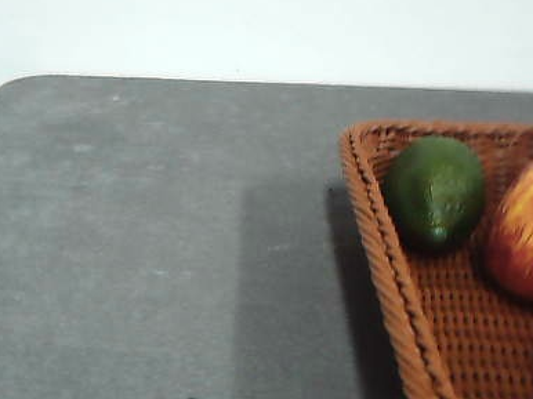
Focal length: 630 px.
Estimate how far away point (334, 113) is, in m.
0.617
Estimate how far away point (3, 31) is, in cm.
69.1
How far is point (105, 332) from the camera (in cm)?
32.7
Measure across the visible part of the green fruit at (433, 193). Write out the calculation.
Actual size ≈ 7.3 cm
Edges: (433, 135), (433, 254)
Size in pixels = 254 − 135 = 119 px
